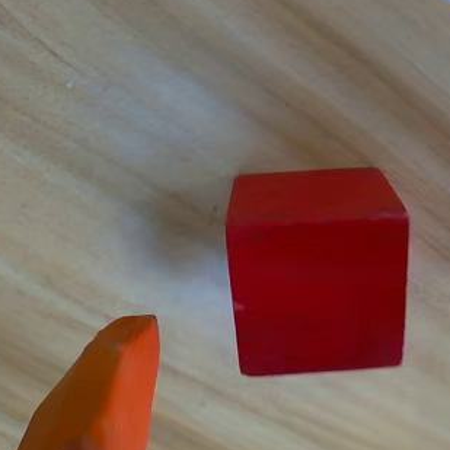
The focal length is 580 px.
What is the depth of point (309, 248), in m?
0.125
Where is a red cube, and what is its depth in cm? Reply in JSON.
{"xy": [316, 238], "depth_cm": 12.4}
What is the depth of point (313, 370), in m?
0.139
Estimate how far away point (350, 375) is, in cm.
18.9
